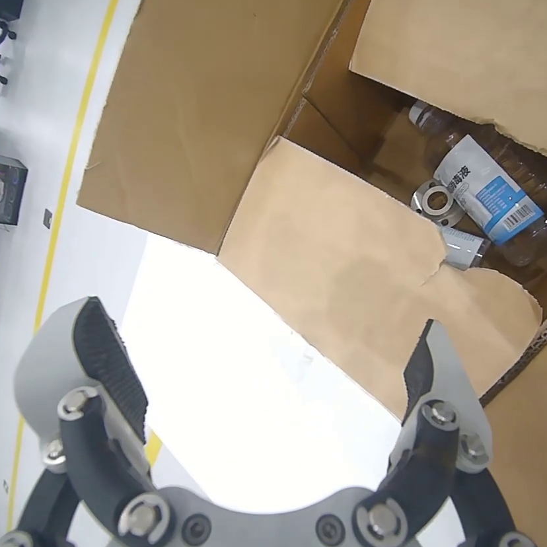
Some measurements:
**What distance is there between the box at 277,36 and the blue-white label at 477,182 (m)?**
~0.202 m

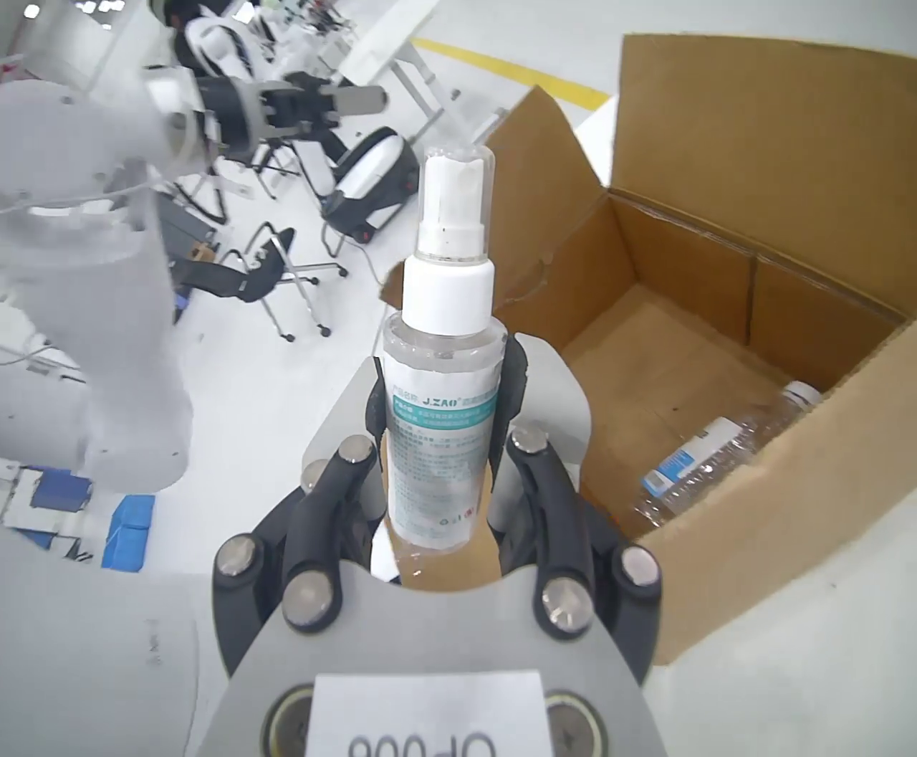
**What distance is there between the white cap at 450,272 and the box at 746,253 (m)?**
~0.264 m

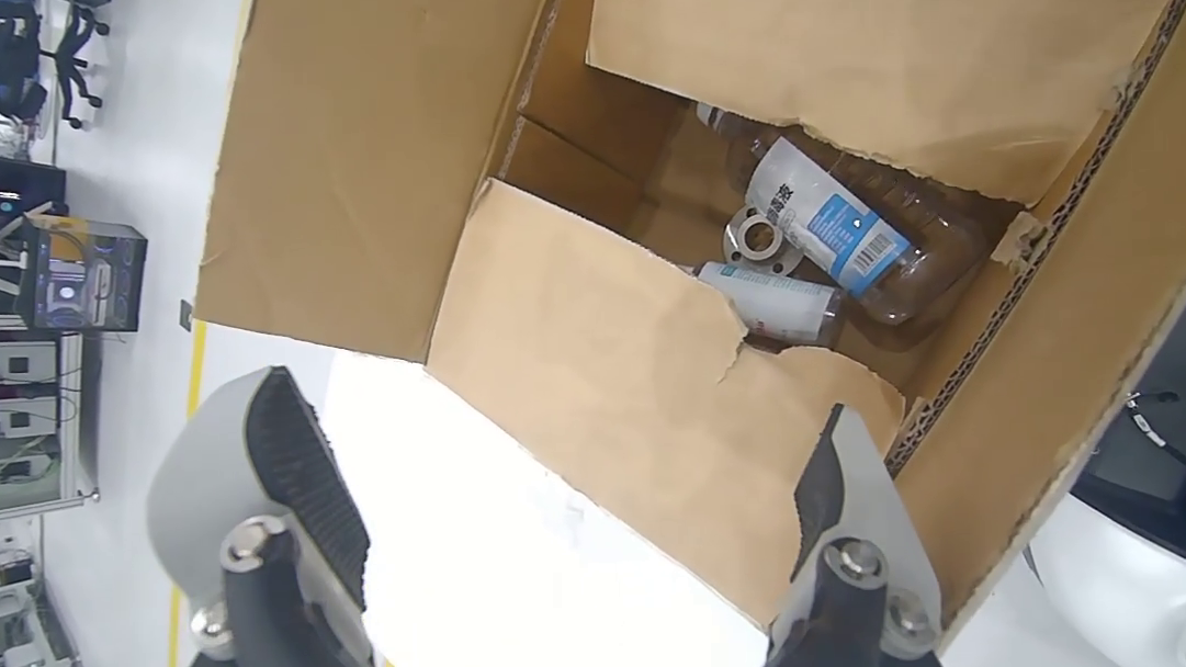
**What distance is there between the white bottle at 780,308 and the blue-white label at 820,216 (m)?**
~0.060 m

